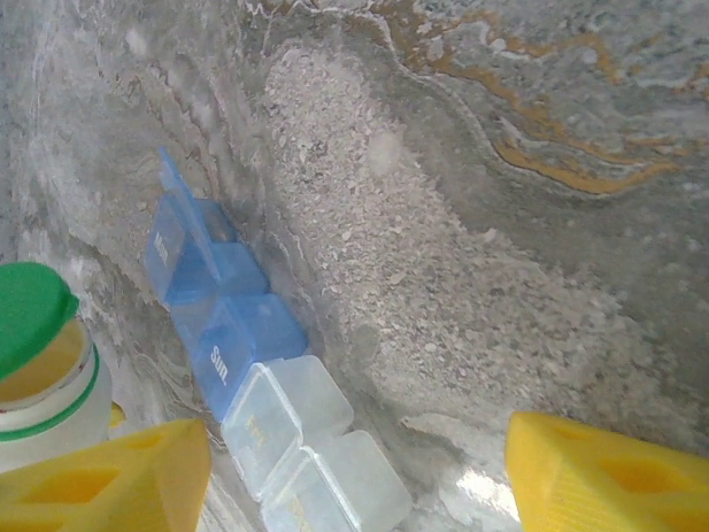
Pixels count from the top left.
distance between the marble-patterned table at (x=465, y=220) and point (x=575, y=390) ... 1.7 in
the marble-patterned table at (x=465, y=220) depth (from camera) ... 4.2 in
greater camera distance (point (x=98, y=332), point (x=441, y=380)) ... Point (x=98, y=332)
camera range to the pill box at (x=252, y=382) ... 5.3 in
